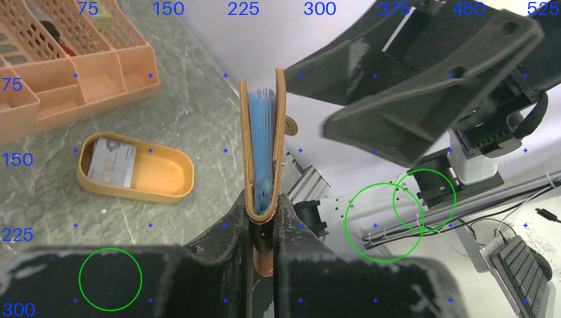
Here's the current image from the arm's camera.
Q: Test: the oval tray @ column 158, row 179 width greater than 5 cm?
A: yes
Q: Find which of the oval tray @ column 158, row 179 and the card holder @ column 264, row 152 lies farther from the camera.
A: the oval tray
